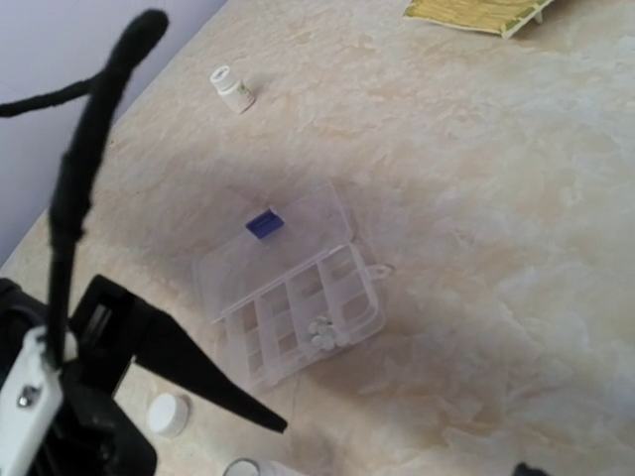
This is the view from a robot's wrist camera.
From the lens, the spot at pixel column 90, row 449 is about 10.3 cm away.
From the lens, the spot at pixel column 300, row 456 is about 27.1 cm away.
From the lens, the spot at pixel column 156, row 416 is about 33.3 cm away.
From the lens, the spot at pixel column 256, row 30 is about 68.6 cm away.
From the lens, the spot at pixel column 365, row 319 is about 30.2 cm away.
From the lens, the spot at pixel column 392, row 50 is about 46.3 cm away.
